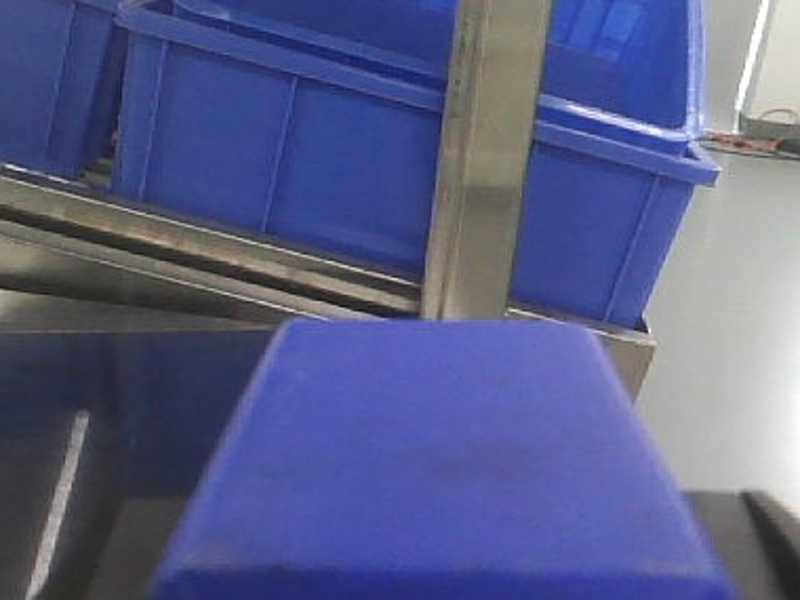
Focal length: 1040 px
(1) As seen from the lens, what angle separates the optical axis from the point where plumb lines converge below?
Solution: 68 deg
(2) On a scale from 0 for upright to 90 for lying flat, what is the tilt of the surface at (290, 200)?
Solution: 1 deg
